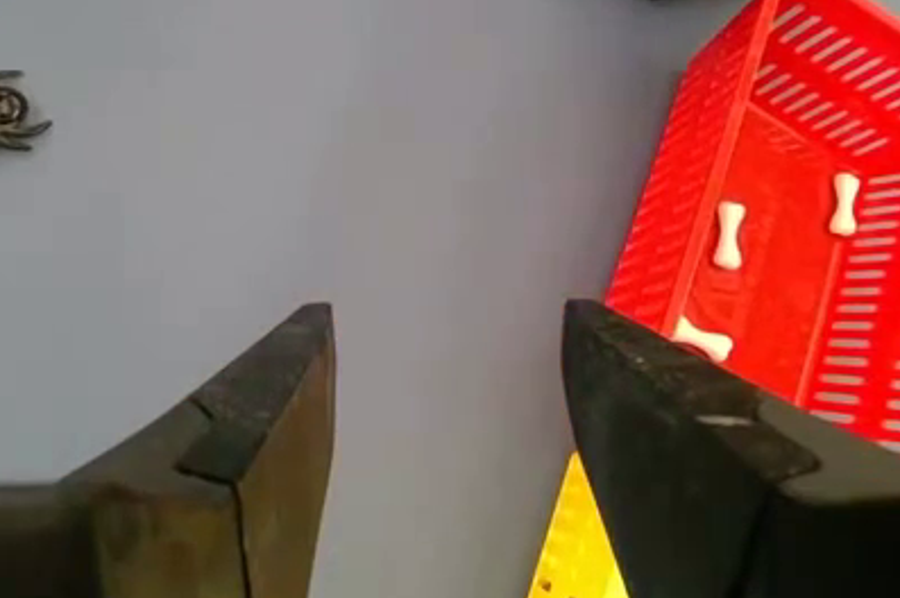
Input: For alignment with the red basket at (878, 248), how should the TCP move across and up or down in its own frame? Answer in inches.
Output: Right by 7.0 inches, down by 2.0 inches.
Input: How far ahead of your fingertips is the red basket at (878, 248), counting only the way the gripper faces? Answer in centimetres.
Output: 15.9 centimetres.
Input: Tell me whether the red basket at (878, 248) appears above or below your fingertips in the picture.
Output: Above.
